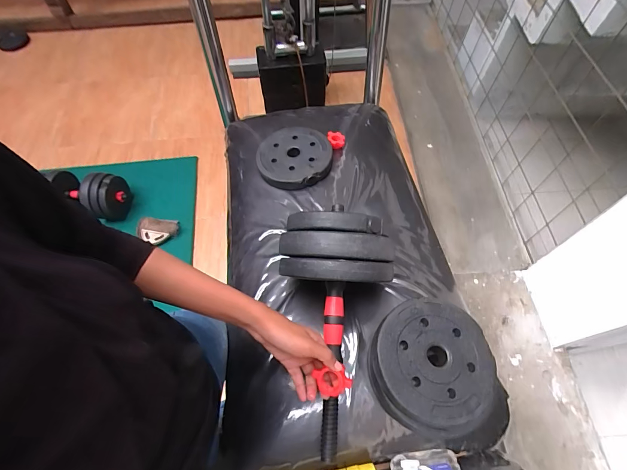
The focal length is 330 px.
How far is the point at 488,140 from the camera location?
1.606 meters

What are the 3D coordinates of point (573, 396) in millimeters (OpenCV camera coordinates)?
(822, 510, 1057)

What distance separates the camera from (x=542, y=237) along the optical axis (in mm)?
1282

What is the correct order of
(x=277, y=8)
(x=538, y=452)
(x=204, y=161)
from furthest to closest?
(x=277, y=8), (x=204, y=161), (x=538, y=452)

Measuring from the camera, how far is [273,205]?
714 mm

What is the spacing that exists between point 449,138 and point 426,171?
21.5 cm

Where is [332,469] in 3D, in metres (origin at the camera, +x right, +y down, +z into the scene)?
(0.029, 0.349, 0.497)

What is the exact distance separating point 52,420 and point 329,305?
0.395 meters

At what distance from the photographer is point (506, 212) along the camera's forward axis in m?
1.391

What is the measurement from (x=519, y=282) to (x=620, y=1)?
3.010 feet

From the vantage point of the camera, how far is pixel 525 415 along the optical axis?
40.91 inches

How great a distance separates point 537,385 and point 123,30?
284.3 cm

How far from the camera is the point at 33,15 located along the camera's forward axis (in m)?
2.018

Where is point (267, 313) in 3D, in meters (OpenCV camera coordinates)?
(-0.057, 0.097, 0.414)

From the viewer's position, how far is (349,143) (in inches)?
36.32

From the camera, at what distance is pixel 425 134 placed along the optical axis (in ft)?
5.211

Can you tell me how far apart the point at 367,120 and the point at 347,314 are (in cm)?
53.9

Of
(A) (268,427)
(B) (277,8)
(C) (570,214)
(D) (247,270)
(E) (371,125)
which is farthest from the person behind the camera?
(B) (277,8)

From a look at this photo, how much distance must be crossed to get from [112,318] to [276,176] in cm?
52.6

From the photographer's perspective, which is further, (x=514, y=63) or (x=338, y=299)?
(x=514, y=63)

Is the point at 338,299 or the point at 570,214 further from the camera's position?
the point at 570,214

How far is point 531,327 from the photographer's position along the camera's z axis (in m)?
1.158

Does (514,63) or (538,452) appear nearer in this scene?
(538,452)
